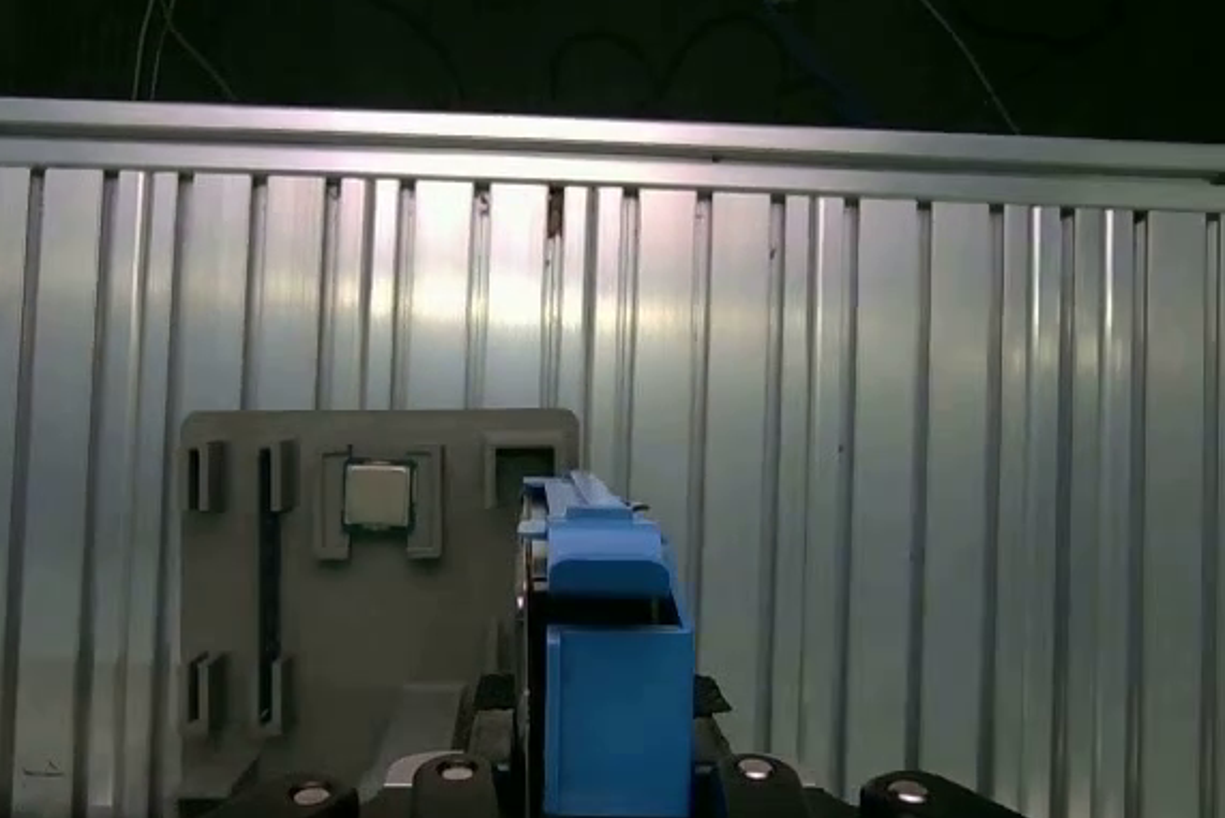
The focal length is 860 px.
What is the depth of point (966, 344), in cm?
45.8
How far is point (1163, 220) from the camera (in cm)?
46.3
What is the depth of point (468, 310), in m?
0.457
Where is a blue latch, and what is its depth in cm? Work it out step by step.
Pixel: (618, 670)
Endpoints: (545, 652), (690, 639)
Apparent size = √((690 - 545)² + (652 - 639)²) = 146 px
Actual size ≈ 2.0 cm
Depth = focal length × actual size / apparent size = 860 × 2.0 / 146 = 11.8 cm
